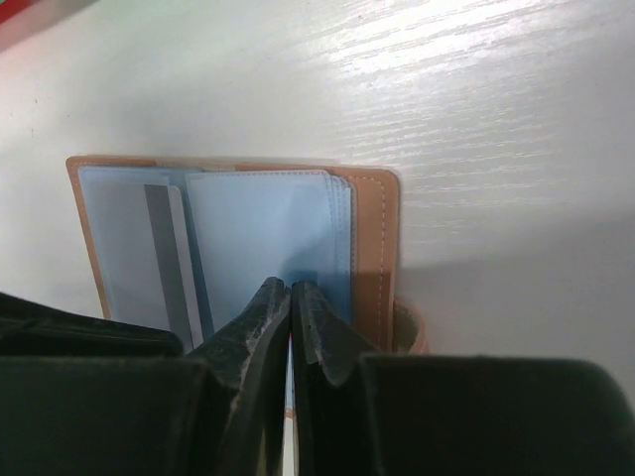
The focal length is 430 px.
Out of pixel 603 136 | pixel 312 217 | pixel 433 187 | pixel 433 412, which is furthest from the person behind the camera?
pixel 312 217

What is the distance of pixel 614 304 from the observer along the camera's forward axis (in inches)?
4.29

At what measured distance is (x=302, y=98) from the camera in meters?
0.133

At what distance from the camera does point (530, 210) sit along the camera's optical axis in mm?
112

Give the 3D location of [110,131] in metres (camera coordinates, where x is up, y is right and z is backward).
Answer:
(0.047, -0.091, -0.183)

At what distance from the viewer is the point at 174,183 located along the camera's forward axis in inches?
6.69

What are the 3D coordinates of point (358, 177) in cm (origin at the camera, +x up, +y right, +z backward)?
(1.9, 1.2, -13.1)

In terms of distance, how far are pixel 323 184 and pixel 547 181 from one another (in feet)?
0.204

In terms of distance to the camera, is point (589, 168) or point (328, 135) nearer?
point (589, 168)

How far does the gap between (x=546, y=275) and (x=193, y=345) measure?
0.473 feet

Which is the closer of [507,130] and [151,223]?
[507,130]

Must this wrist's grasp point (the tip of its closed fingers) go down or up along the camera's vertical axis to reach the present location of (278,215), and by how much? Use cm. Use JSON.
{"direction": "up", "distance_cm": 2.5}

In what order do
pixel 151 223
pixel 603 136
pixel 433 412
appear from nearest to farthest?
pixel 433 412
pixel 603 136
pixel 151 223

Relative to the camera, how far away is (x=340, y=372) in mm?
69

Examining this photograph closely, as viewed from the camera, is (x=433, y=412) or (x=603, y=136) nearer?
(x=433, y=412)

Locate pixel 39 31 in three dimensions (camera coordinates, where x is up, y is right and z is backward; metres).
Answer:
(0.094, -0.126, -0.186)

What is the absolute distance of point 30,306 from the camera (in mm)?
143

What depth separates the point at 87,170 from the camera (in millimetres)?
198

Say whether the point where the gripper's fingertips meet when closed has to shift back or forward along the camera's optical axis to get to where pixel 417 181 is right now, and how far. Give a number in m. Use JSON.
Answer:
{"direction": "back", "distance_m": 0.025}

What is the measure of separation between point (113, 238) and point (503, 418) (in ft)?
0.673

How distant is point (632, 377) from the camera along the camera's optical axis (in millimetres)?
112

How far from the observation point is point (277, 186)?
14.6 cm

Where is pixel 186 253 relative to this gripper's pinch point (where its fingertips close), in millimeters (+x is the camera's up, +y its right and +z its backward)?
(11, -46, -28)

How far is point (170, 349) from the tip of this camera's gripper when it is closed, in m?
0.052

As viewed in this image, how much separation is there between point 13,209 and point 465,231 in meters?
0.262

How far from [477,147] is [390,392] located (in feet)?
0.307

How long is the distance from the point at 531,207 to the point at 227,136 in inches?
3.95
